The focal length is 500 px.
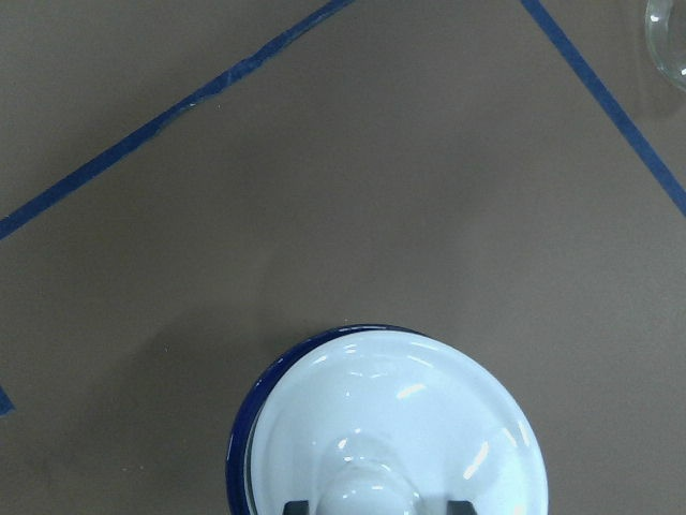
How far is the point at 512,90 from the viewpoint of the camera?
0.995 ft

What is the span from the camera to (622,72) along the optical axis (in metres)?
0.304

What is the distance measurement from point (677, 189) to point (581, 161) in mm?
61

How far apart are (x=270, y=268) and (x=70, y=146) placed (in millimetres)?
141

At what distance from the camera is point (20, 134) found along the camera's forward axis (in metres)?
0.298

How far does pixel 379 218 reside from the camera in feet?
0.974

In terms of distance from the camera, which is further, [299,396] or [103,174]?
[103,174]

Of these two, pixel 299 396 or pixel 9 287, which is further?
pixel 9 287

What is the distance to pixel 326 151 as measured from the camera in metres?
0.300

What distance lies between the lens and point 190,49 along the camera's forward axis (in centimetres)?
30.4

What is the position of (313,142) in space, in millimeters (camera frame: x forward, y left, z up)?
(300, 18, 71)

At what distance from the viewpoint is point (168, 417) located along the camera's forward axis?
0.939 feet

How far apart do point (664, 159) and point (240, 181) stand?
25.6 centimetres

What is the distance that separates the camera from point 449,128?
11.86 inches

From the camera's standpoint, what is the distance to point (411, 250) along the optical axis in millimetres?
295

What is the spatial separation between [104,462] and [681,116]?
399 mm

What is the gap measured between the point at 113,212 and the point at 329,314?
14.2cm

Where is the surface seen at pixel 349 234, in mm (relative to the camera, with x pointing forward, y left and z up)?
(296, -4, 15)

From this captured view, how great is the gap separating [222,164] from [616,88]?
24.5cm

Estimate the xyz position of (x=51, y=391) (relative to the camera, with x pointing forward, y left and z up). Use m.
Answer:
(0.286, 0.168, -0.076)
